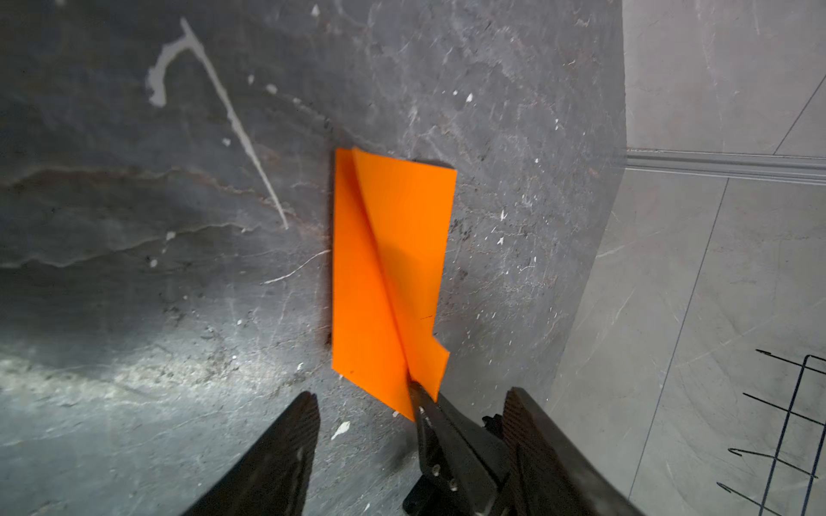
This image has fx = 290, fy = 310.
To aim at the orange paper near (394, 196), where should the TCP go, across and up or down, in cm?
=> left by 0.8 centimetres / up by 3.7 centimetres
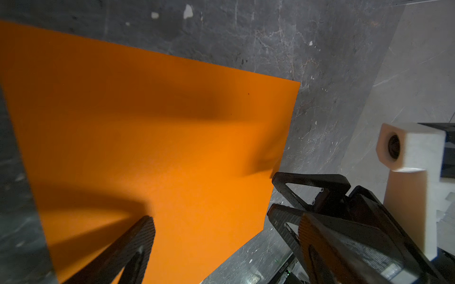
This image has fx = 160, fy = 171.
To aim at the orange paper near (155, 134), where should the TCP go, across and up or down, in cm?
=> left by 3.7 centimetres / up by 5.0 centimetres
